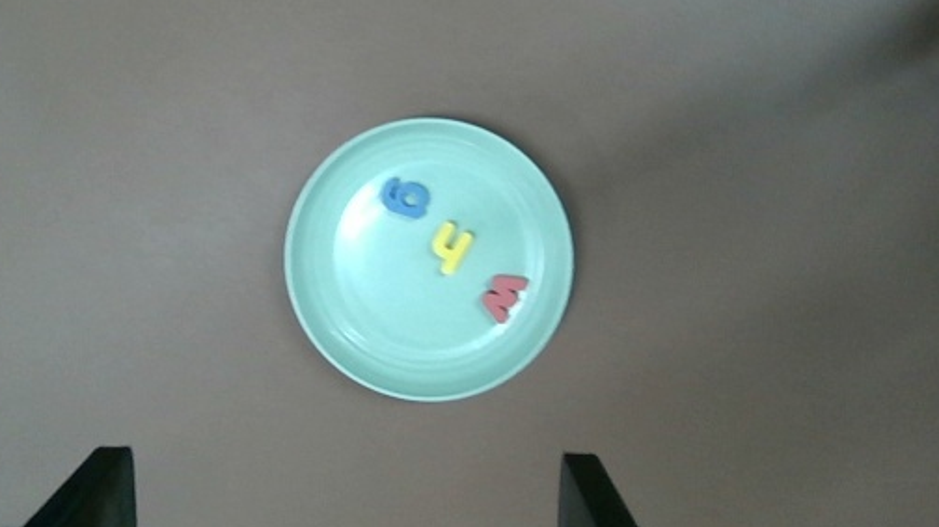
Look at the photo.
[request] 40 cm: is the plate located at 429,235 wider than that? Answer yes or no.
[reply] no
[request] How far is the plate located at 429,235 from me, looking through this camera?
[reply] around 519 mm
